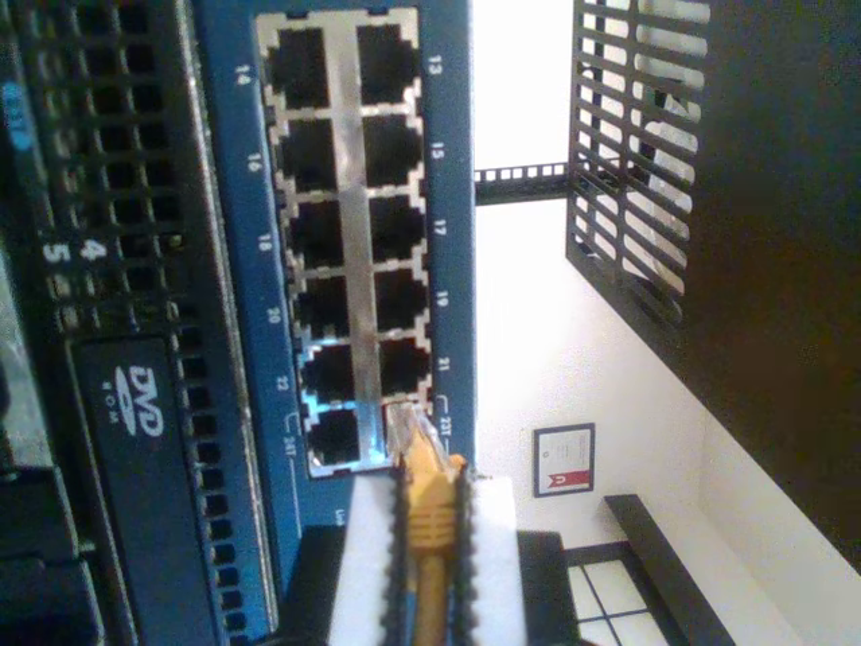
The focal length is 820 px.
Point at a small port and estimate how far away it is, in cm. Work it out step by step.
Position in the image: (401, 296)
Endpoints: (400, 269), (403, 327)
Size in the image = √((403 − 400)² + (327 − 269)²) = 58 px
Real size ≈ 1.1 cm
Distance from the camera = focal length × real size ÷ size in the image = 820 × 1.1 ÷ 58 = 15.6 cm
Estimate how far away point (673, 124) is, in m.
0.40
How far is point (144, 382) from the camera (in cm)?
13.7
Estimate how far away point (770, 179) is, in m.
0.32
